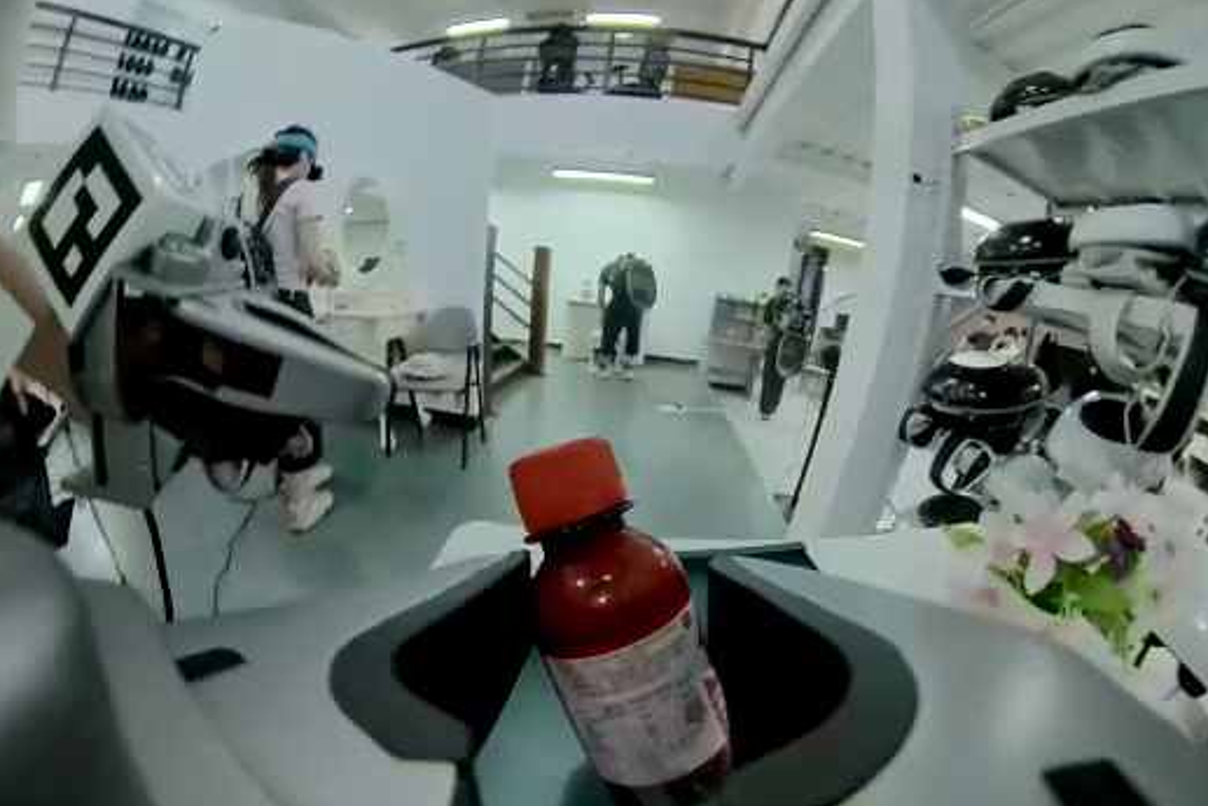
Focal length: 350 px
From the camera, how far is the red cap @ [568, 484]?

8.6 cm.

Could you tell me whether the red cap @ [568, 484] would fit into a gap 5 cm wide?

Yes.

